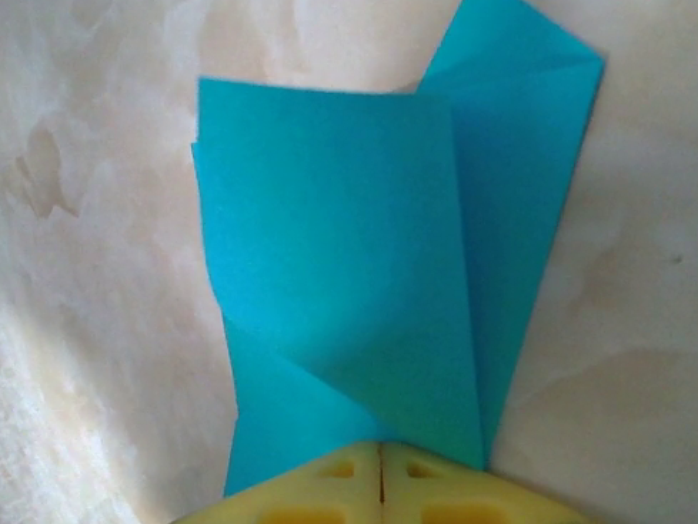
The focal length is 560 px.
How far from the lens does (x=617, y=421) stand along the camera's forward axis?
0.063 m

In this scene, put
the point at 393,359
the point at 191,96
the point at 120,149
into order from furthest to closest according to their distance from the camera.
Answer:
1. the point at 120,149
2. the point at 191,96
3. the point at 393,359

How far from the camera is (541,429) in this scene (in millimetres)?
71

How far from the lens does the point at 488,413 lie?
75 millimetres

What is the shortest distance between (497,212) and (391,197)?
0.013 meters

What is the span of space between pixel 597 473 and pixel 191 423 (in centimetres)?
10.5

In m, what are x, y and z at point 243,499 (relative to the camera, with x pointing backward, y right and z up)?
(-0.072, -0.013, -0.030)

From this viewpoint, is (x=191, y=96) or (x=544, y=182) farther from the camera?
(x=191, y=96)

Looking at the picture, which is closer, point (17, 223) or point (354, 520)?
point (354, 520)

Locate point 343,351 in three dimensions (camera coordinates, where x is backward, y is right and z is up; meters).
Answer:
(-0.085, -0.001, -0.013)

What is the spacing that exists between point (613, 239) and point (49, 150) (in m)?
0.159

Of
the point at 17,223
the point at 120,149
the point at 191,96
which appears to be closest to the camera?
the point at 191,96

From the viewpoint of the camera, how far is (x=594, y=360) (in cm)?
6.3

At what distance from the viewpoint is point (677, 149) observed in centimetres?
5.2

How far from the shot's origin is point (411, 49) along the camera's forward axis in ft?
0.230

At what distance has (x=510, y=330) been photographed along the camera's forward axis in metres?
0.069

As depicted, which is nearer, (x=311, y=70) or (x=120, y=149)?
(x=311, y=70)

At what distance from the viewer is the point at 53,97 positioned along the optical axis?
0.504 ft

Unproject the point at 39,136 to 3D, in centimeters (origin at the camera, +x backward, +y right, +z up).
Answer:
(-16.7, -9.0, 3.7)

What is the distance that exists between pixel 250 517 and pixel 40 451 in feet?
0.818

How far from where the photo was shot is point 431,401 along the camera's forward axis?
0.259 ft

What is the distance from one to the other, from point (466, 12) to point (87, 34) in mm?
102
